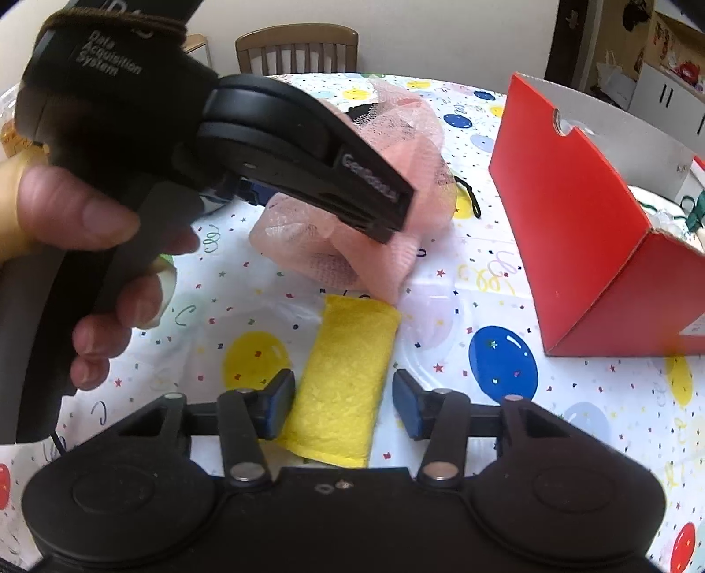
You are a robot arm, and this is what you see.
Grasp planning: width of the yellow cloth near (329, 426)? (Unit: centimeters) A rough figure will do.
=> About 4 cm.
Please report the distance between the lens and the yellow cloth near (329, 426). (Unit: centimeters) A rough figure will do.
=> It's roughly 14 cm from the lens.
